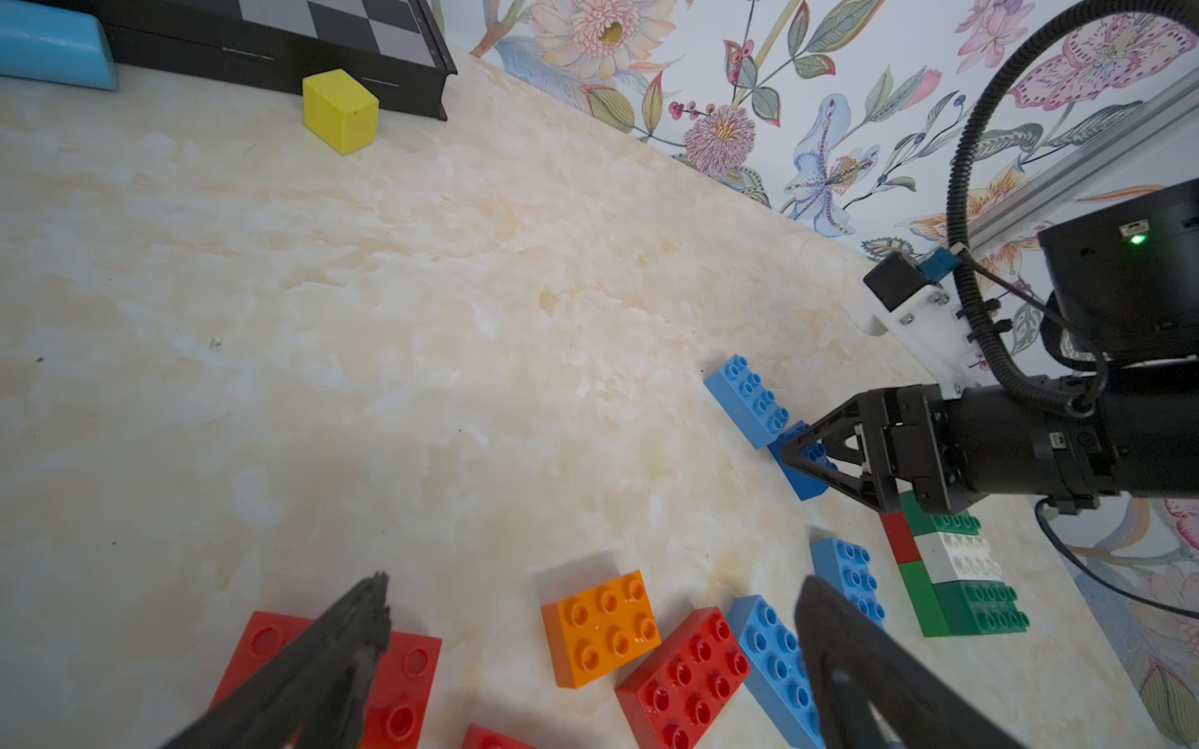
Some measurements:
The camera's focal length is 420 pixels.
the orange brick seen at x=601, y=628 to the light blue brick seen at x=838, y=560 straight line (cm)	18.1
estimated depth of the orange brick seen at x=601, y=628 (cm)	18.6
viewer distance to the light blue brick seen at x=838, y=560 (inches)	10.8
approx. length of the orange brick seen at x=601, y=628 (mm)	49
